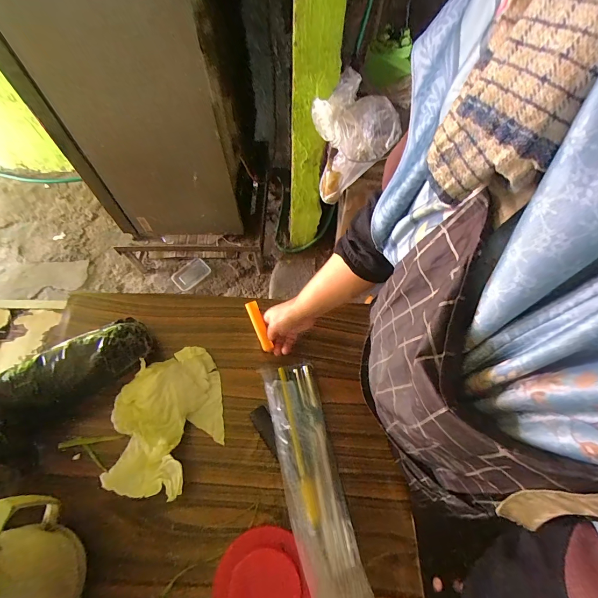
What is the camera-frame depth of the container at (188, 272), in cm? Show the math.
Opposite edges: (176, 286), (206, 263)
True span parallel to the image plane: about 18.7 cm
Apparent span = sqrt((206 - 176)^2 + (286 - 263)^2) = 38 px
Focal length: about 330 px
Distance from the camera = focal length * true span / apparent span = 330 * 18.7 / 38 = 162.4 cm
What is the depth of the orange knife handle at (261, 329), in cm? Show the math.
Opposite edges: (250, 301), (270, 352)
True span parallel to the image plane: about 9.9 cm
Apparent span = sqrt((270 - 250)^2 + (352 - 301)^2) = 55 px
Distance from the camera = focal length * true span / apparent span = 330 * 9.9 / 55 = 59.4 cm
